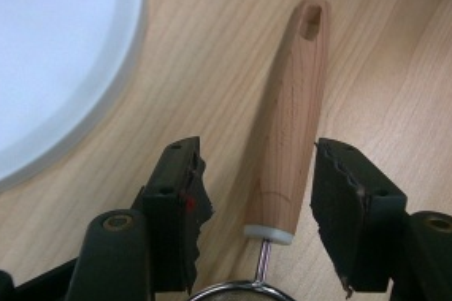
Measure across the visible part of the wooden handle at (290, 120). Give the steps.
Real span ≈ 1.9 cm
Edge pixels: (271, 117), (315, 124)
Span in the image = √((315 - 271)² + (124 - 117)²) = 45 px
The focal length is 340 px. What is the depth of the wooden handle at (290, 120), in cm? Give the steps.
Distance = focal length × real span / span in the image = 340 × 1.9 / 45 = 14.4 cm
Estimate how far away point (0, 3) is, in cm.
16.2
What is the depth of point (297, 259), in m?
0.15
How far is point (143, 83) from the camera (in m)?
0.17
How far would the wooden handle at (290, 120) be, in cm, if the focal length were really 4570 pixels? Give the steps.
Distance = focal length × real span / span in the image = 4570 × 1.9 / 45 = 193.0 cm
